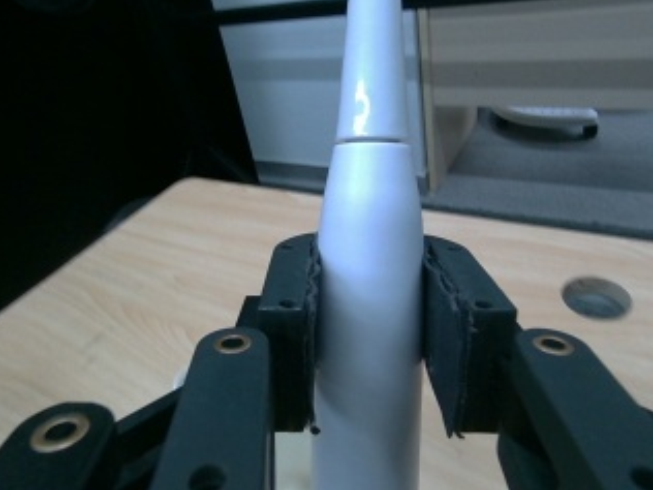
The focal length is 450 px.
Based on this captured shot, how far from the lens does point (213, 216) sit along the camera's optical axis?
0.57m

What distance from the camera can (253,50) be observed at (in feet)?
5.20

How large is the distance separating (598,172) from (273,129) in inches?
45.92

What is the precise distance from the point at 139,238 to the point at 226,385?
1.778ft

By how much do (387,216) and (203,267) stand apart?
1.384 ft

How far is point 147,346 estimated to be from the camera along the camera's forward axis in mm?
407

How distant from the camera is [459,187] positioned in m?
1.58

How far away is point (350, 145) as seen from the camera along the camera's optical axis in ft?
0.31

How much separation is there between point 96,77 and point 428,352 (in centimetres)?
118.2

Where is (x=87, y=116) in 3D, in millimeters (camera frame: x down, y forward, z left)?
(-297, 1039, 553)

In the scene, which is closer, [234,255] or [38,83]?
[234,255]

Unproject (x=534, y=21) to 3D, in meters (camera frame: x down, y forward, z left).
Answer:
(-0.564, 1.121, -0.525)

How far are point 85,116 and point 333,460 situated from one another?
3.739 ft

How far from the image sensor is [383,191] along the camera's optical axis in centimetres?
9.1

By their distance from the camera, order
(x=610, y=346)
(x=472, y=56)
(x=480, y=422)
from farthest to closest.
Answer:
(x=472, y=56), (x=610, y=346), (x=480, y=422)

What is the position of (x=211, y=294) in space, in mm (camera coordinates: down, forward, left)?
(49, 448, 114)

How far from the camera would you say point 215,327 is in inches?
16.15

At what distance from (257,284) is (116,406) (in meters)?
0.16

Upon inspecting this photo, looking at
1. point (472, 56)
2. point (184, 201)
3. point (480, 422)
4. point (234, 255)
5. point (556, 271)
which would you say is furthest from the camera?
point (472, 56)

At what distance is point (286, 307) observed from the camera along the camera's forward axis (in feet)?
0.25

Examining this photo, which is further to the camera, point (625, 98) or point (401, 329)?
point (625, 98)

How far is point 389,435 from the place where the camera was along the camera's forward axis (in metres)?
0.10

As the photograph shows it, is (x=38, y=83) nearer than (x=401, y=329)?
No
